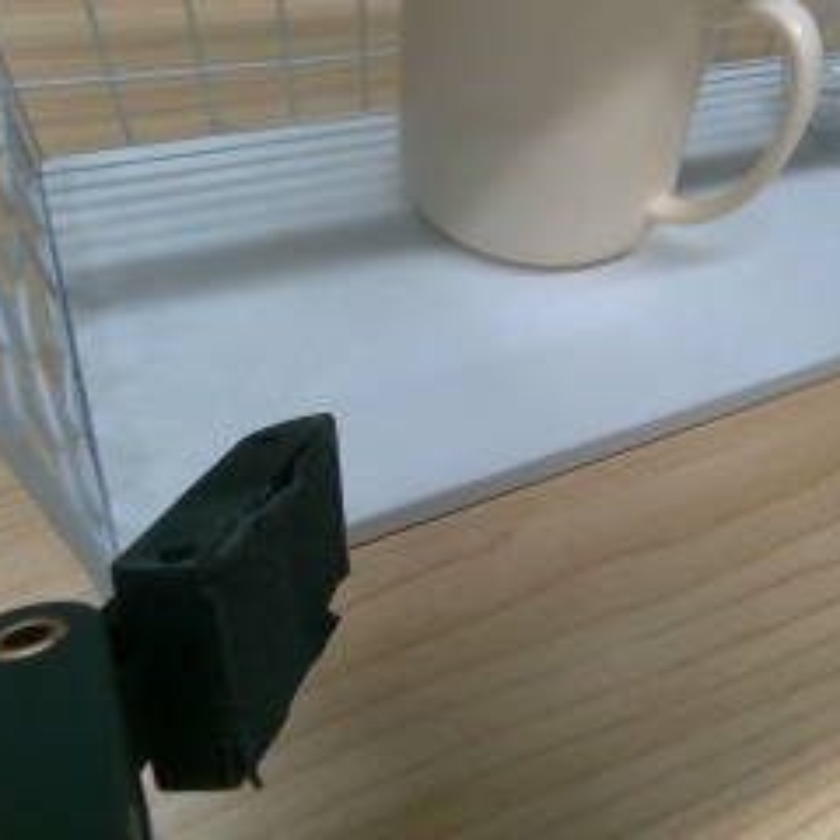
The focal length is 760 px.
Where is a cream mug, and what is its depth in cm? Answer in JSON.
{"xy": [551, 82], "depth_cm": 17.7}
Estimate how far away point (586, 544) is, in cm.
18.7
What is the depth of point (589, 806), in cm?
15.1
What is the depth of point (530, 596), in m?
0.177
